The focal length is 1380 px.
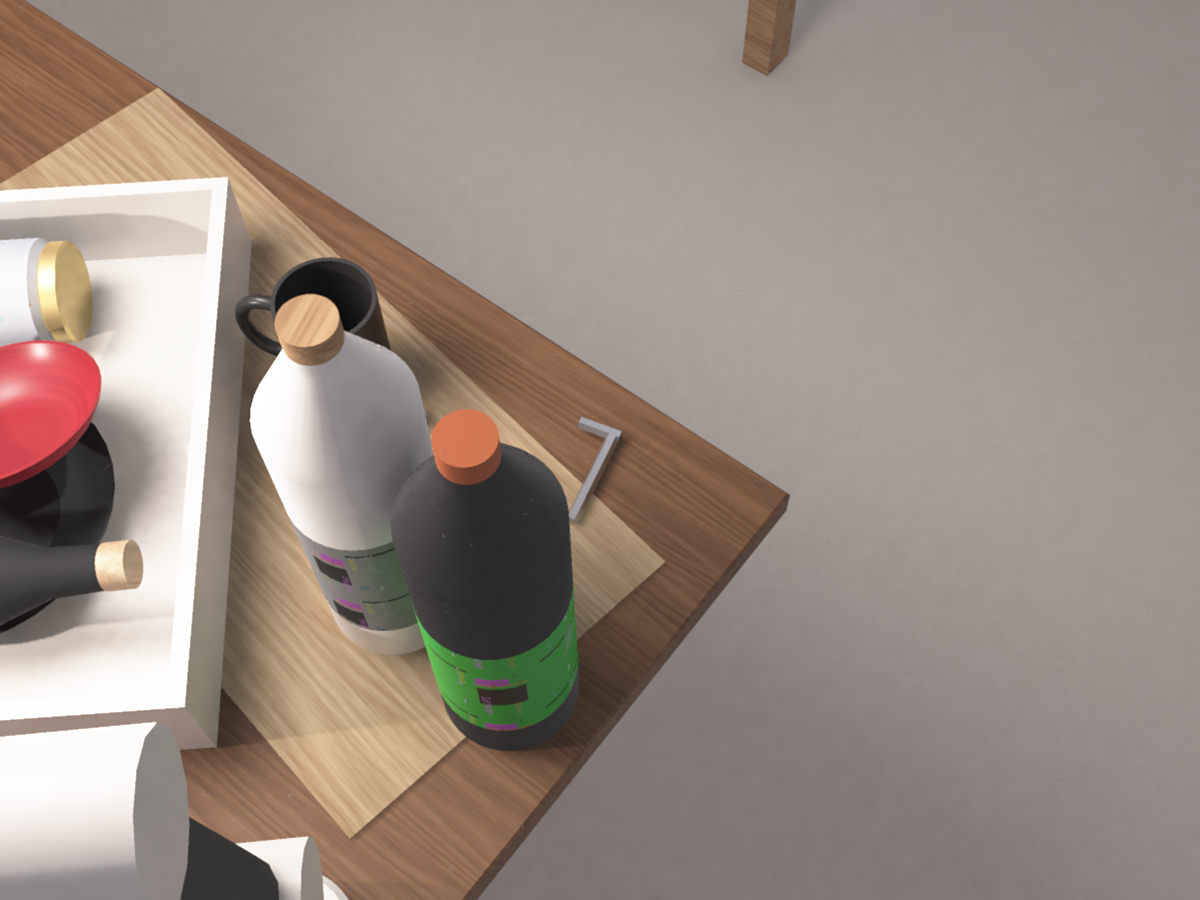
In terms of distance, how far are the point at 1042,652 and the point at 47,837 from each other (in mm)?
1562

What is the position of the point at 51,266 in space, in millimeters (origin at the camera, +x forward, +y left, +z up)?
(953, 379, 127)

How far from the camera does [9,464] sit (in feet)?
2.919

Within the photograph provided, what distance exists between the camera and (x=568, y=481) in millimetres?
954

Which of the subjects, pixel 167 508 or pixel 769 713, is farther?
pixel 769 713

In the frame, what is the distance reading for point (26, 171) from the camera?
109.9cm

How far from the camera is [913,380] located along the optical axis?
1998 mm

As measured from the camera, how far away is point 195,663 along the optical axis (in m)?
0.826

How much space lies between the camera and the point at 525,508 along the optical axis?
0.646 meters

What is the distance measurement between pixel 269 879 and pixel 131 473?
1.304ft

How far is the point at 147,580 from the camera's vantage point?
916 millimetres

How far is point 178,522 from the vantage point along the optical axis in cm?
93.7

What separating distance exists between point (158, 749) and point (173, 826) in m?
0.030

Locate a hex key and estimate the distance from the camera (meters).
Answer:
(596,467), 0.950 meters

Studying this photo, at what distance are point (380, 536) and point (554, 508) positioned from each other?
128 millimetres

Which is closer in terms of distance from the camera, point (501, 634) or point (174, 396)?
point (501, 634)

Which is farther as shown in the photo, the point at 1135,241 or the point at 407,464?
the point at 1135,241

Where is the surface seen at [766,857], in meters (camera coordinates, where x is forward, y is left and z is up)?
(1.660, -0.201, -0.491)
